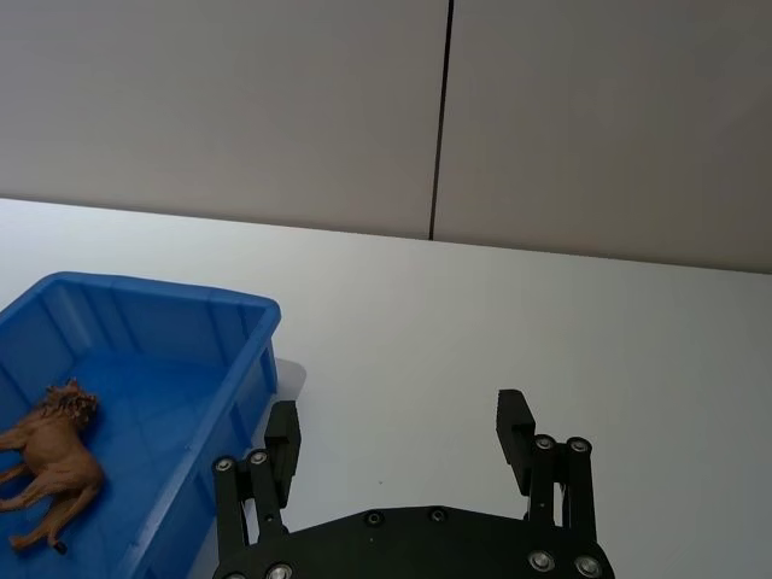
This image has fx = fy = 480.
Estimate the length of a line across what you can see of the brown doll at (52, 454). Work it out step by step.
Actual size ≈ 10.1 cm
Edge pixels: (52, 386), (52, 547)
Size in pixels = 547 − 386 = 161 px
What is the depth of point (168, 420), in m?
0.33
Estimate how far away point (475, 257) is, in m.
0.49
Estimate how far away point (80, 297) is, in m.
0.34
